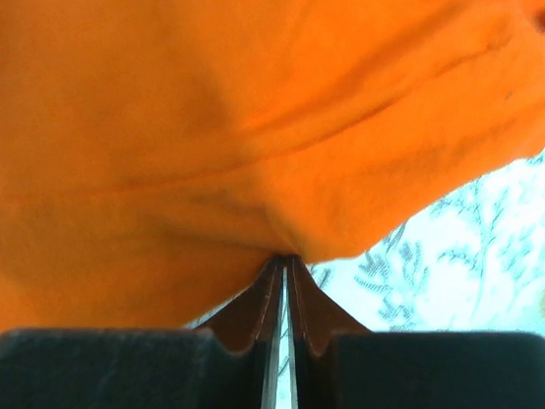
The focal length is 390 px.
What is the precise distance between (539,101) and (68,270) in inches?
7.40

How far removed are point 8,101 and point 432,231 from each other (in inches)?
6.66

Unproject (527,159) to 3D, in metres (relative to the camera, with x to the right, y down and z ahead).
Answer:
(0.129, -0.023, 0.190)

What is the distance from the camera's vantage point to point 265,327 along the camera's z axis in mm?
79

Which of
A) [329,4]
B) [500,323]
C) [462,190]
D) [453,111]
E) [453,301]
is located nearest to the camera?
[329,4]

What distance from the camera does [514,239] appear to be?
20.9 centimetres

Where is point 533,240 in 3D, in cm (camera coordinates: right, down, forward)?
(15.2, 2.1, 21.7)

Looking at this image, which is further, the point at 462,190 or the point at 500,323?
the point at 500,323

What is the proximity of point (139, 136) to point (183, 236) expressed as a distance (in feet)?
0.11

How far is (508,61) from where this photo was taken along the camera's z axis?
14.5 cm

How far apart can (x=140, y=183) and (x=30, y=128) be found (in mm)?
31

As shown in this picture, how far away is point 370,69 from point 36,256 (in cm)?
12.0

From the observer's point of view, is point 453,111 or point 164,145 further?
point 453,111

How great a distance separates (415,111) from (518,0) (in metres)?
0.06

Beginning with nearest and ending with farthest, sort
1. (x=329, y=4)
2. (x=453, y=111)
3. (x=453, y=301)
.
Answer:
(x=329, y=4), (x=453, y=111), (x=453, y=301)

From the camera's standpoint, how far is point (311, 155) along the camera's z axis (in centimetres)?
13.0

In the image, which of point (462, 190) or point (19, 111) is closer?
point (19, 111)

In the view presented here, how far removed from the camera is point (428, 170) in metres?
0.15

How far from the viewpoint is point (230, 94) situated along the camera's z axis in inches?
4.61

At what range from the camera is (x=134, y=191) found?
117mm

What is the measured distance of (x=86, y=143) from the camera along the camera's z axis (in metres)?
0.11

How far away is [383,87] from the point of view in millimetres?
132

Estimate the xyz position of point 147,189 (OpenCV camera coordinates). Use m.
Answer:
(-0.038, -0.005, 0.118)
